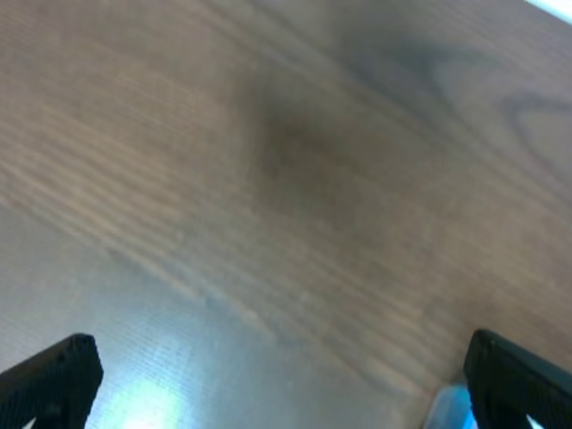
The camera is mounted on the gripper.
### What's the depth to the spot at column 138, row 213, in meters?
0.290 meters

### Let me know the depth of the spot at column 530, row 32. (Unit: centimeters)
33.6 centimeters

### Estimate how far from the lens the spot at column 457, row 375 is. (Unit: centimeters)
29.9 centimeters

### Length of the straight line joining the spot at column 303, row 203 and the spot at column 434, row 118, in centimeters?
13.0 centimeters

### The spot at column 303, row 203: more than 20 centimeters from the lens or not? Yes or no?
yes

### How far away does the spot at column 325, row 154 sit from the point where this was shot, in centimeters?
30.9 centimeters

